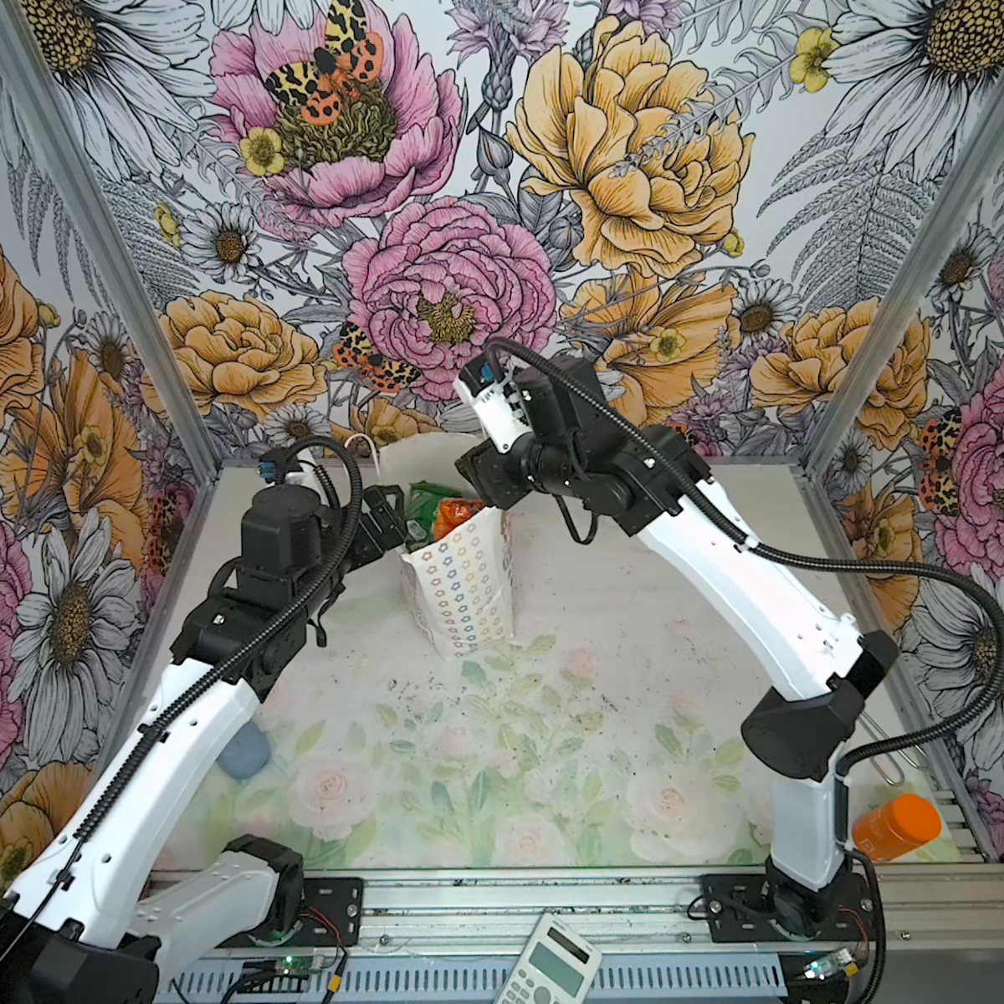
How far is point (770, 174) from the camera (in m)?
0.873
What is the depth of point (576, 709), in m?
0.923
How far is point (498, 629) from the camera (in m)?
0.944
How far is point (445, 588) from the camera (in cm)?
82.5
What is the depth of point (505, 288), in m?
0.998
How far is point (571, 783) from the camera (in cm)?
85.7
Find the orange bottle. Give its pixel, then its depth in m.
(904, 824), 0.724 m
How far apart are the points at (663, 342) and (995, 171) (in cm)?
46.8
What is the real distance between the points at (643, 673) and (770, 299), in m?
0.628
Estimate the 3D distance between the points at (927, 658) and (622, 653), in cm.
46.7
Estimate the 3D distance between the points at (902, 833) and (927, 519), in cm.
47.6
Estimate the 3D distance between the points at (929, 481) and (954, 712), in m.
0.341
